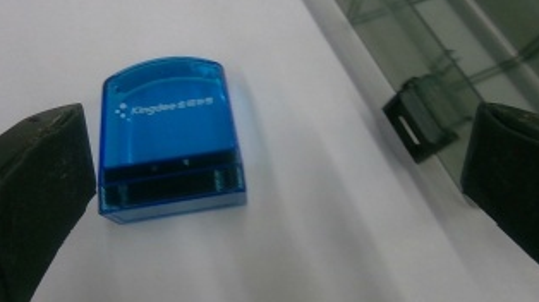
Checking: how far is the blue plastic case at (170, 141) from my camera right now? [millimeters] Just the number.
134
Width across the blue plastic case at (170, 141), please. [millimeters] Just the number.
48
